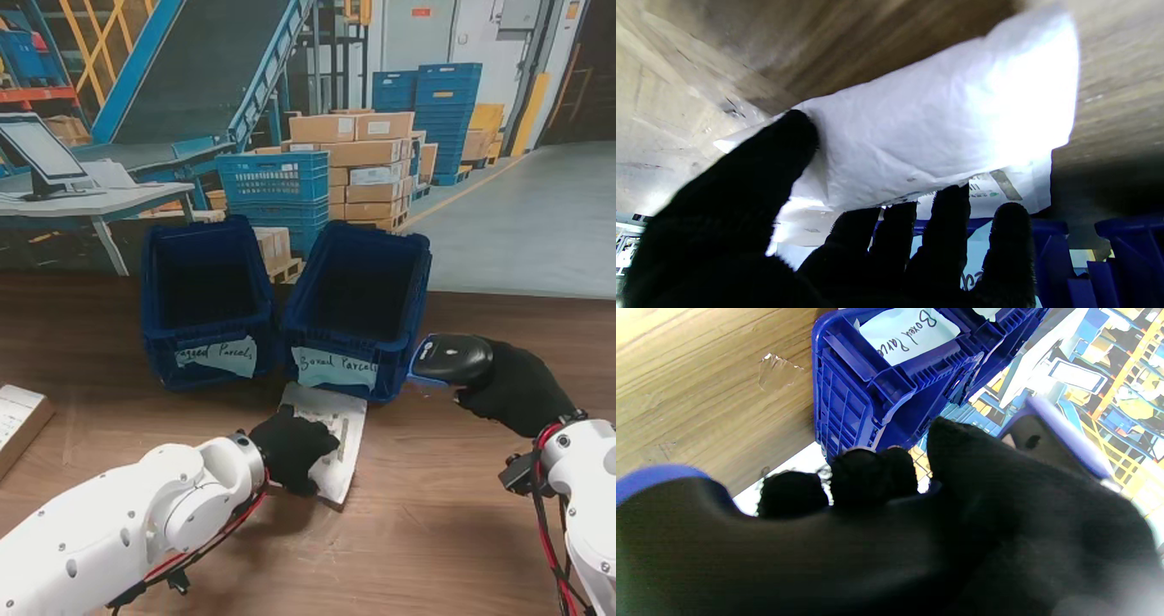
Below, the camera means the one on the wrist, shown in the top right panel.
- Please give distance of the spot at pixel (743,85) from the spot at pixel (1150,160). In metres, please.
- 0.202 metres.
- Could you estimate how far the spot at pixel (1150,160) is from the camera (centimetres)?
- 11.8 centimetres.
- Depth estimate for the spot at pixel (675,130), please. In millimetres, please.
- 143 millimetres.
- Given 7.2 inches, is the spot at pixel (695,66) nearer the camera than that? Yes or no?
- Yes.
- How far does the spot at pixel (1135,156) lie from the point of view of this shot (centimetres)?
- 11.6 centimetres.
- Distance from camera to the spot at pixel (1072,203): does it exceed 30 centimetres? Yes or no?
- No.
